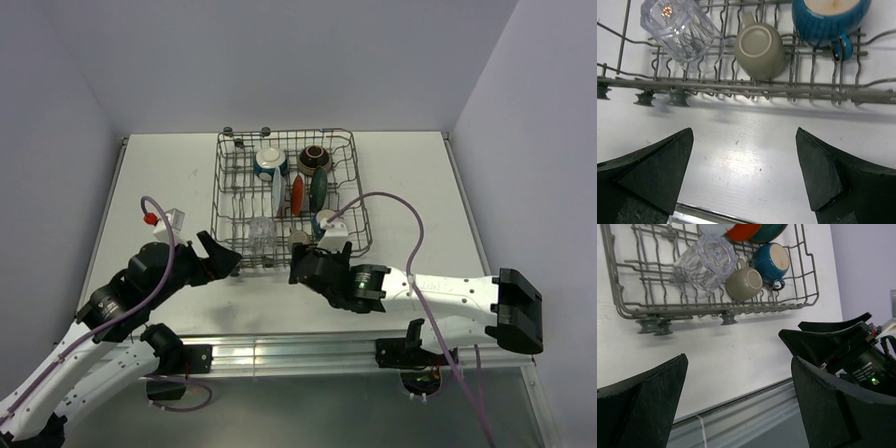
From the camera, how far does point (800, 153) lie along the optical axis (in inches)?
5.40

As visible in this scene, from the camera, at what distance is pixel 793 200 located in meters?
0.252

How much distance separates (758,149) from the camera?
271 millimetres

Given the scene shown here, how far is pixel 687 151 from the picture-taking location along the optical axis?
139 mm

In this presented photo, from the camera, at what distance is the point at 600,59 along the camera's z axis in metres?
0.369

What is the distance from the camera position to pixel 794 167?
25.6cm

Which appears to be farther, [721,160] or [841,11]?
[721,160]

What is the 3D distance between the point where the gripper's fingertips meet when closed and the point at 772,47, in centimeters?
11.7

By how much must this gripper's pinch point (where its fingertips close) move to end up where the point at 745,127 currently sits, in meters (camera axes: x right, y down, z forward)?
(-0.001, 0.006, 0.130)

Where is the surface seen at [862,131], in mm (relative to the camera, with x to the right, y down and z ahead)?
(147, 27, 238)

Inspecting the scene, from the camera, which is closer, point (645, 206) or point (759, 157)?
point (645, 206)

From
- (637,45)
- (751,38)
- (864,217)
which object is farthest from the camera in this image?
(637,45)

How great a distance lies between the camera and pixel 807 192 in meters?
0.119

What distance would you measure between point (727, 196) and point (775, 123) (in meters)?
0.134

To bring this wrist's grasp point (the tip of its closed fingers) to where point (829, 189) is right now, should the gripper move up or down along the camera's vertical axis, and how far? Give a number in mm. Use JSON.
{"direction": "down", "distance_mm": 19}

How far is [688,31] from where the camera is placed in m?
0.214

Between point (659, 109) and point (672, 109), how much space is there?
2.7 centimetres

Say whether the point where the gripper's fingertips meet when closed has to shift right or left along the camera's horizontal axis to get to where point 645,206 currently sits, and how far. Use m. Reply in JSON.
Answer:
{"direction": "left", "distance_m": 0.044}

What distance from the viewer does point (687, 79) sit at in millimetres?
305

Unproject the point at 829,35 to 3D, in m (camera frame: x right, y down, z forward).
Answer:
(0.090, -0.086, 0.206)

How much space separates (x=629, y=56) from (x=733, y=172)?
0.295 meters

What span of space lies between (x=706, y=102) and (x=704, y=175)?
0.118m

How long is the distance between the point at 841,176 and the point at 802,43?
229mm

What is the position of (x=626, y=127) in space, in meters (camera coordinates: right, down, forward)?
(-0.229, 0.031, 0.338)

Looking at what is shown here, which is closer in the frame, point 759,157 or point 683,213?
point 759,157

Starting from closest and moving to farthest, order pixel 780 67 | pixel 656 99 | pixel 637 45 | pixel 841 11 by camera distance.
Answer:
pixel 841 11, pixel 780 67, pixel 656 99, pixel 637 45

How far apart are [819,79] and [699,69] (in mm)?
186
